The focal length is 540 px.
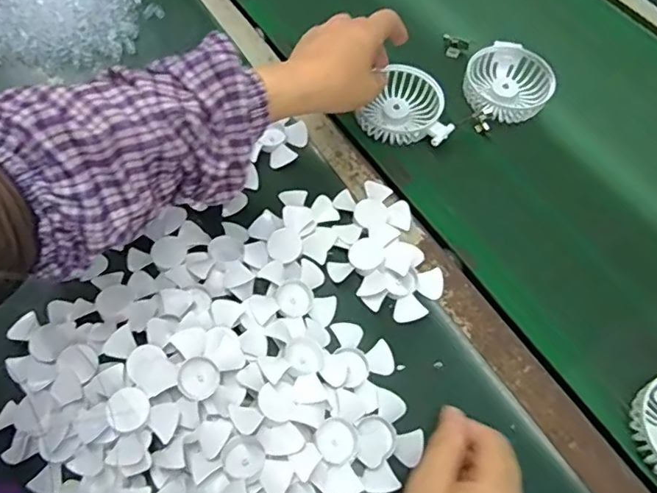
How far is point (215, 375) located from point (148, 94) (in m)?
0.216

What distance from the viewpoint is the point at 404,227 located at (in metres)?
0.516

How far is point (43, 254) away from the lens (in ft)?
1.085

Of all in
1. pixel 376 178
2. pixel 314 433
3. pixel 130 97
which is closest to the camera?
pixel 130 97

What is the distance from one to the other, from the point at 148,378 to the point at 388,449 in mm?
191

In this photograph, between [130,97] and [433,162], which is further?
[433,162]

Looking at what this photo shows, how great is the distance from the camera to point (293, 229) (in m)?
0.494

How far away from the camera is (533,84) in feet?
2.011

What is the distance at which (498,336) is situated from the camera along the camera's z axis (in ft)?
1.587

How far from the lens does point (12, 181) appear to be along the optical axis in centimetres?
29.9

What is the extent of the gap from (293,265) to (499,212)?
0.852 feet

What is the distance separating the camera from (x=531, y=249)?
59.9 centimetres

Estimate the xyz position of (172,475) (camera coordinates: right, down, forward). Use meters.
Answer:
(-0.116, 0.169, 0.396)

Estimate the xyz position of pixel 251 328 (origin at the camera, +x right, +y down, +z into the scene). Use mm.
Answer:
(-65, 67, 444)

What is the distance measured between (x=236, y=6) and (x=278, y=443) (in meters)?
0.531

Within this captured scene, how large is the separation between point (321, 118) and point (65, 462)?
40.1 cm

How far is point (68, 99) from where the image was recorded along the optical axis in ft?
1.063

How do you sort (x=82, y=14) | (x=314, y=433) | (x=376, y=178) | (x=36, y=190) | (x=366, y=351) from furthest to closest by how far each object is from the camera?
(x=82, y=14), (x=376, y=178), (x=366, y=351), (x=314, y=433), (x=36, y=190)

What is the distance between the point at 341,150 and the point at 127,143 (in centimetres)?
27.6

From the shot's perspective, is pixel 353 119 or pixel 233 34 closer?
pixel 353 119

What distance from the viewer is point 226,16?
2.169ft

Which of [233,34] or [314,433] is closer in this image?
[314,433]

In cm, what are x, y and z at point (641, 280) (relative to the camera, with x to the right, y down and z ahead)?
(29.6, 3.2, 54.6)
